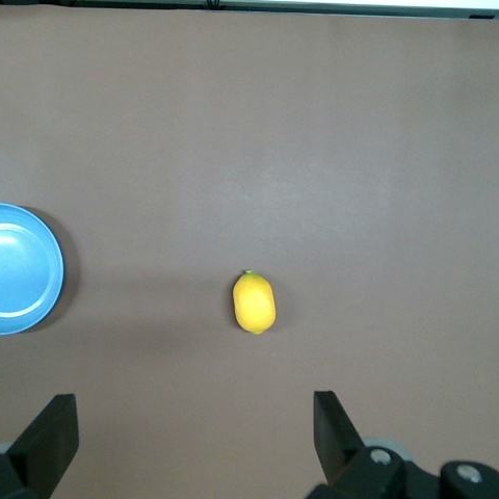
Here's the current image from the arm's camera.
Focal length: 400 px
Query: Sideways, where's the yellow lemon compared to the fingertips?
Result: Right: 60 millimetres
Query: What's the camera depth reading for the yellow lemon?
Result: 563 millimetres
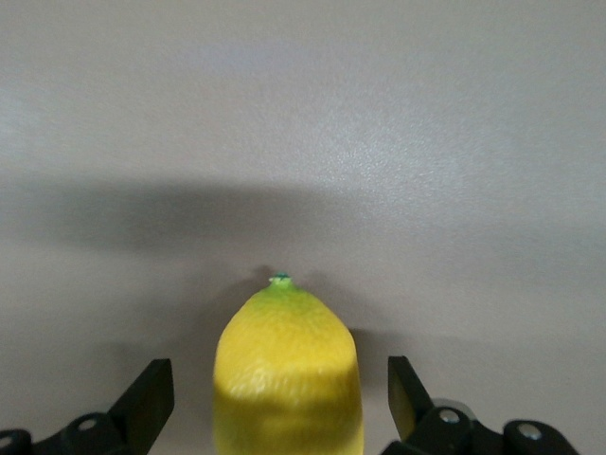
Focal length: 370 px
Query: Sideways, where's the lemon near x=287, y=370 compared to the fingertips?
Result: Right: 4 millimetres
Query: What's the camera depth reading for the lemon near x=287, y=370?
Result: 124 millimetres
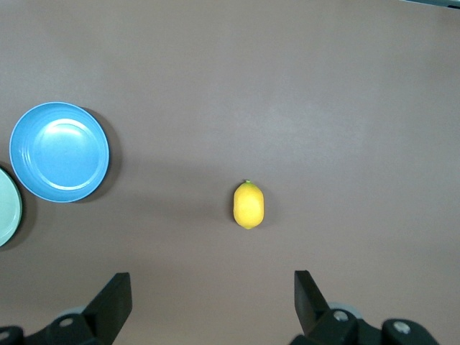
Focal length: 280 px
Query: Sideways, where's the lemon compared to the fingertips?
Result: Right: 46 millimetres
Query: What's the camera depth reading for the lemon?
Result: 511 millimetres
